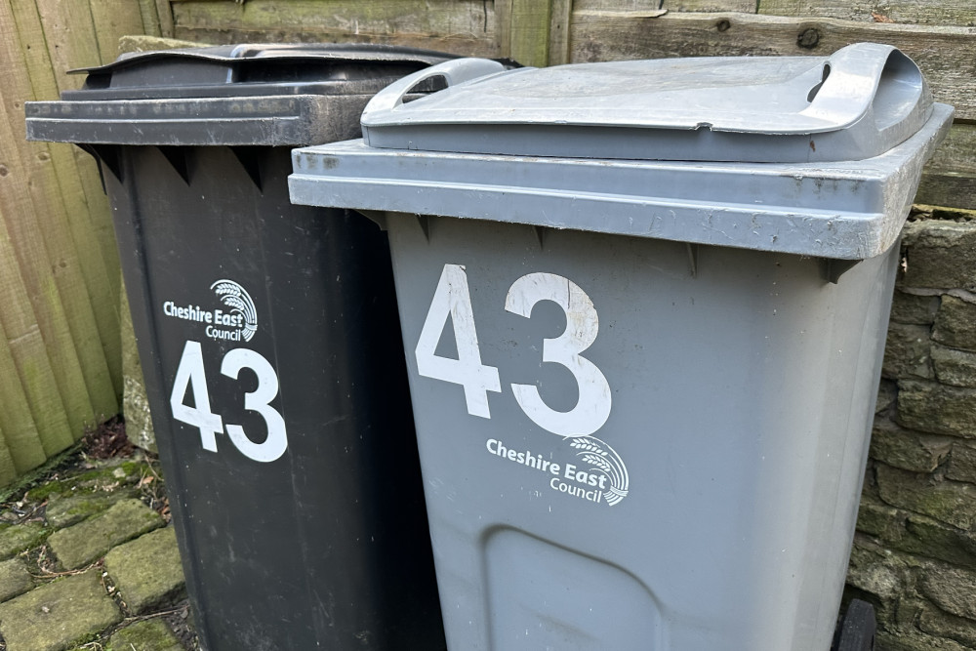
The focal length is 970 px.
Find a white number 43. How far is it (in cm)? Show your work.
Location: (552, 350)
Opposite edges: (427, 311), (609, 389)
Span in the image = √((609 − 427)² + (389 − 311)²) = 198 px
Physical span ≈ 21.1 cm
Distance from the camera = focal length × physical span ÷ span in the image = 970 × 21.1 ÷ 198 = 103.4 cm
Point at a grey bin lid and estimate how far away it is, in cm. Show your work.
Location: (666, 109)
Opposite edges: (365, 113), (931, 101)
Span in the image = √((931 − 365)² + (113 − 101)²) = 566 px
Physical span ≈ 55.2 cm
Distance from the camera = focal length × physical span ÷ span in the image = 970 × 55.2 ÷ 566 = 94.6 cm
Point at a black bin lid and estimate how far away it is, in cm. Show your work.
Location: (227, 96)
Opposite edges: (28, 116), (453, 58)
Span in the image = √((453 − 28)² + (116 − 58)²) = 429 px
Physical span ≈ 52.8 cm
Distance from the camera = focal length × physical span ÷ span in the image = 970 × 52.8 ÷ 429 = 119.4 cm
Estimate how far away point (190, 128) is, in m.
1.147
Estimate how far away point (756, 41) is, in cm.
149.0
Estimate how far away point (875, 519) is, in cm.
152.3
